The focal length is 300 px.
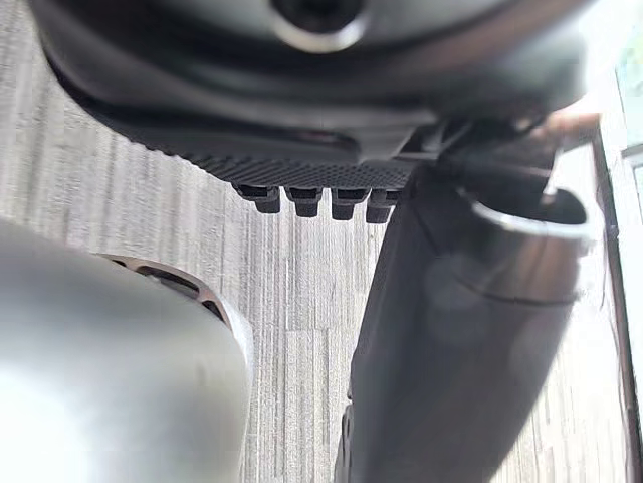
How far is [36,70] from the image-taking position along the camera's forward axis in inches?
19.31

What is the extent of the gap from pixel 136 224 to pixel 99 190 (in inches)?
3.08

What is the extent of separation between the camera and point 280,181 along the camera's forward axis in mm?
79

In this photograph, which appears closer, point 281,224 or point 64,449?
point 64,449

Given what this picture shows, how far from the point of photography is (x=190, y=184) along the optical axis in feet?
1.94

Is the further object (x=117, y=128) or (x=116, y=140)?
(x=116, y=140)

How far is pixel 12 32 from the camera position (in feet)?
1.56

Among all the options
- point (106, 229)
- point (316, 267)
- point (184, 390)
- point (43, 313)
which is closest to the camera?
point (43, 313)

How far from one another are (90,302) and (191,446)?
7.0 cm

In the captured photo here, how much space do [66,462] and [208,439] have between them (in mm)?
75

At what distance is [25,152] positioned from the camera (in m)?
0.47

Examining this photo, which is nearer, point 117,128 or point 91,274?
point 117,128

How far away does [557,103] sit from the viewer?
4.5 cm

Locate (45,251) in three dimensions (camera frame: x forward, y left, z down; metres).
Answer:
(0.105, 0.101, -0.002)

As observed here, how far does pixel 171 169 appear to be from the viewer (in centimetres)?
57.6

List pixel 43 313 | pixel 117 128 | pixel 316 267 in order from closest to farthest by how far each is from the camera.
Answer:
pixel 117 128 < pixel 43 313 < pixel 316 267

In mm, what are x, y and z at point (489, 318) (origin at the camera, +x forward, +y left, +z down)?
(48, -25, 10)

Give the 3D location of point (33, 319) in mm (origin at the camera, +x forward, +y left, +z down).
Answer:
(82, 83, 17)

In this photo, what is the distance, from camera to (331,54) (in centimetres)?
4.1

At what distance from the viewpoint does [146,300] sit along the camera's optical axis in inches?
5.16

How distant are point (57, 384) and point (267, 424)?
25.13 inches

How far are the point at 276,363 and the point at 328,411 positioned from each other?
17.4 centimetres

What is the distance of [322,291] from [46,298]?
0.63 m
